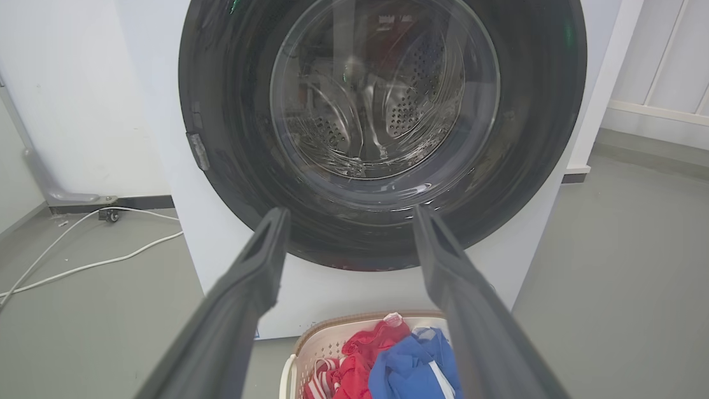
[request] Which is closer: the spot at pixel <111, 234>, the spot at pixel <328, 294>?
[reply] the spot at pixel <328, 294>
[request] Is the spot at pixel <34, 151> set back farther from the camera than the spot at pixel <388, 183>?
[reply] yes
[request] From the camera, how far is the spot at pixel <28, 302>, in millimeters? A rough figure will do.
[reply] 769 mm
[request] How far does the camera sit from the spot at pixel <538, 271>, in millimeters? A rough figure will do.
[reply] 825 mm
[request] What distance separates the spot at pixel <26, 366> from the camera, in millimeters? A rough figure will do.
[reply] 624 mm
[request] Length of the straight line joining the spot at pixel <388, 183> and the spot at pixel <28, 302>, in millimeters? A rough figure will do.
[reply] 952 mm
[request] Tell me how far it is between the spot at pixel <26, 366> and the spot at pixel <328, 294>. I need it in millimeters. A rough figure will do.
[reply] 652 mm
